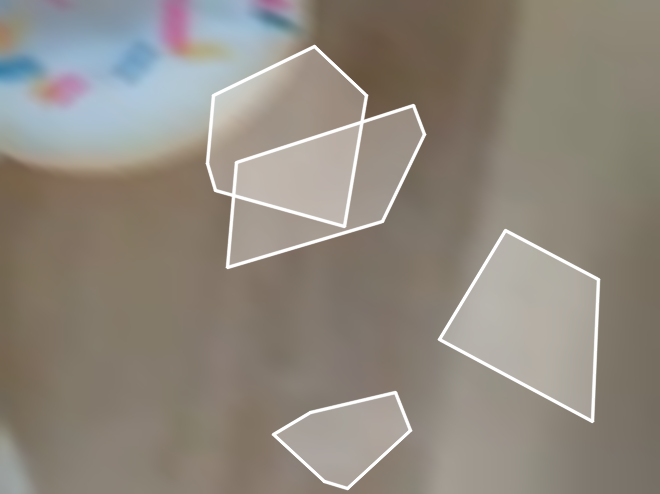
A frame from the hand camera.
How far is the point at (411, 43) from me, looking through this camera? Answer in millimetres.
113 mm
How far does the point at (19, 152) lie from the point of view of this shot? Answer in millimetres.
99 mm
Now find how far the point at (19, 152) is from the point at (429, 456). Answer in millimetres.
53 mm
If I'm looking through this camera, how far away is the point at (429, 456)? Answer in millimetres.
107 mm
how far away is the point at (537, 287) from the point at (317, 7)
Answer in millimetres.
40 mm
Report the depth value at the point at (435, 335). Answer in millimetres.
109 mm
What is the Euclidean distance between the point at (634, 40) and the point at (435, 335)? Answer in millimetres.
42 mm
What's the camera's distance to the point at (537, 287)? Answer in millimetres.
111 mm
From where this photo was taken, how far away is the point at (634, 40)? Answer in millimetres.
117 mm
